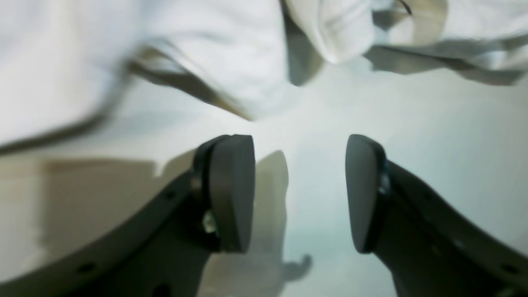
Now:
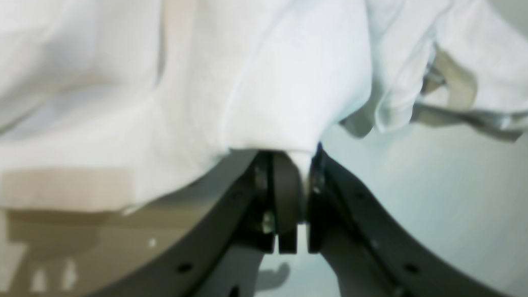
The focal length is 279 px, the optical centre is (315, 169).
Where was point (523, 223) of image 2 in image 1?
[523, 178]
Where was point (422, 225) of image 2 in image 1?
hidden
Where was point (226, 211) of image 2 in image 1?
on the gripper
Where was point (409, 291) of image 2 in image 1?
on the gripper
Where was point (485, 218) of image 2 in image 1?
[476, 175]
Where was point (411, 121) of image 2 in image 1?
[376, 66]
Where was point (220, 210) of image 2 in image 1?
on the gripper
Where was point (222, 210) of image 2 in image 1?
on the gripper
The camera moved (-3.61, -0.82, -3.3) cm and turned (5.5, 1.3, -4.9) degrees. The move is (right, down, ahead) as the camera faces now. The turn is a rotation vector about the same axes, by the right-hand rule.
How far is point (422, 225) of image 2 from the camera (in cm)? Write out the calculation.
Match in image 1: hidden, so can't triangulate
Depth: about 23.6 cm
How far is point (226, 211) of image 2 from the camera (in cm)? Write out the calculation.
Match in image 1: it moves with the camera, so can't triangulate
Depth: about 7.8 cm
